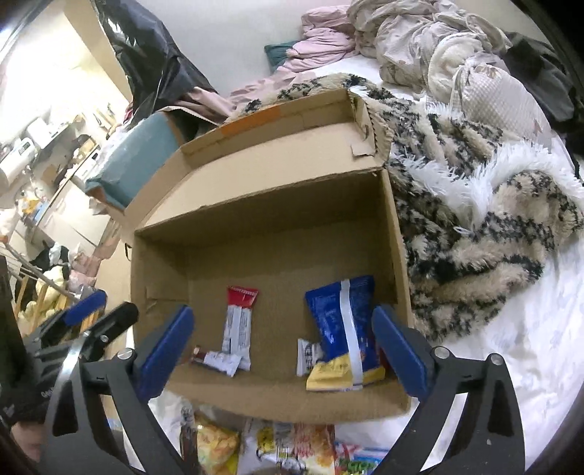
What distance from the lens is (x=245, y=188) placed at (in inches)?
7.36

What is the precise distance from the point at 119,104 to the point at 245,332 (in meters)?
3.570

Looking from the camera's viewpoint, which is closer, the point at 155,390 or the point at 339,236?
the point at 155,390

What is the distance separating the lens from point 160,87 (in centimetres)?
61.2

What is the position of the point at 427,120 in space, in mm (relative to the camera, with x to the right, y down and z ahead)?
(196, -166, 224)

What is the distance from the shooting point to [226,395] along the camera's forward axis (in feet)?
0.576

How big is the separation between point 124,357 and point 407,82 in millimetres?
761

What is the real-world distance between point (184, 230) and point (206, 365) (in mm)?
171

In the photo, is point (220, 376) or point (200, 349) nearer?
point (220, 376)

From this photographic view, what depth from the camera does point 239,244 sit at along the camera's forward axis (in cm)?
28.8

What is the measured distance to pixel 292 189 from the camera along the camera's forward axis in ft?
0.550

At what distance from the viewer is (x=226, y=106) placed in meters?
0.759

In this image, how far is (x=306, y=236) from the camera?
259 millimetres

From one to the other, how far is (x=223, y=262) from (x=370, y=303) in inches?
7.48

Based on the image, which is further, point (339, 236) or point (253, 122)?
point (253, 122)

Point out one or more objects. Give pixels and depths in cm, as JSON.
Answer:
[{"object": "open cardboard box", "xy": [277, 205], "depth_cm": 19.6}, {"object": "blue chip bag", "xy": [345, 325], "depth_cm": 18.2}, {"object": "red-topped snack bar", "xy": [239, 322], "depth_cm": 25.0}, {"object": "small white packet", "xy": [305, 356], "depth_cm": 21.8}, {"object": "furry black-and-cream blanket", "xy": [475, 205], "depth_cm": 15.5}, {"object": "brown bar", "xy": [217, 360], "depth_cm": 24.0}]

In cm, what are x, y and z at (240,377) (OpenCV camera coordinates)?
(-5.0, 15.6, 22.5)

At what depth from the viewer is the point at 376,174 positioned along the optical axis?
0.147 m
